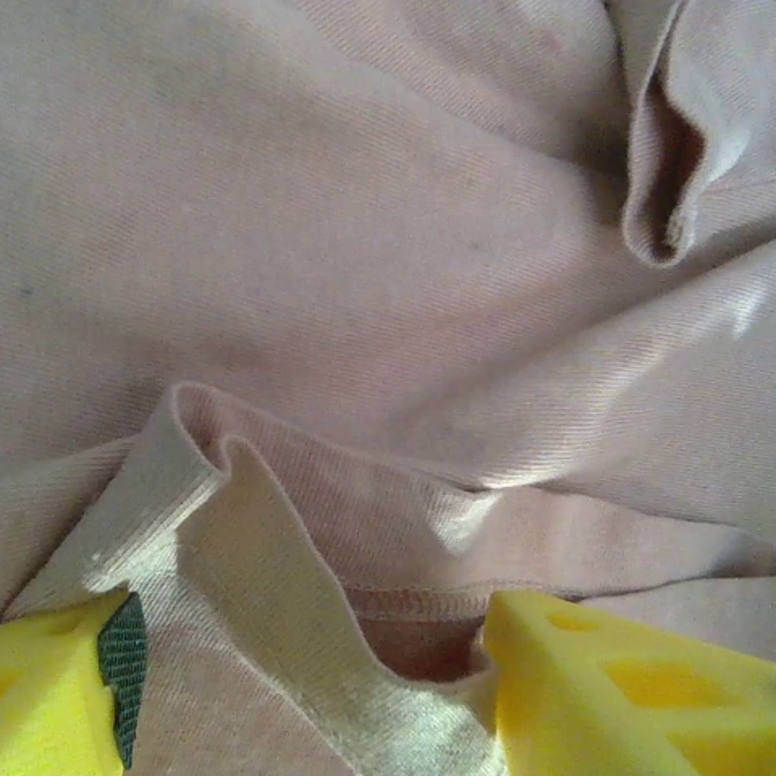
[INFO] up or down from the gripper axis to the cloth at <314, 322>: up
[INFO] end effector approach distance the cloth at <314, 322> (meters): 0.03
